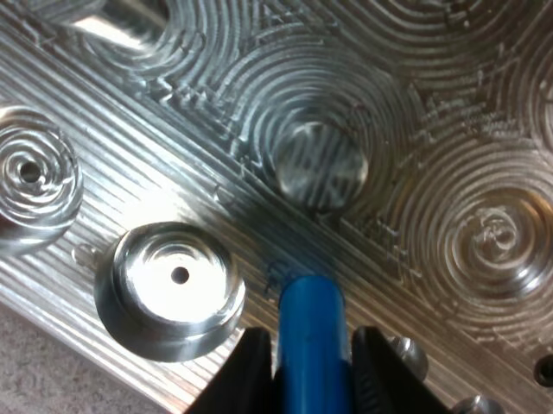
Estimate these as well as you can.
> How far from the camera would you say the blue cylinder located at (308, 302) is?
128 mm
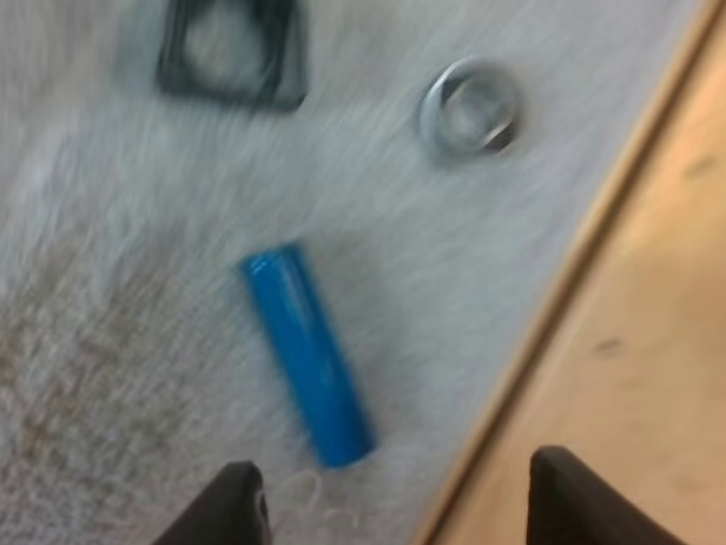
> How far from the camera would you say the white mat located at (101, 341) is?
208 mm
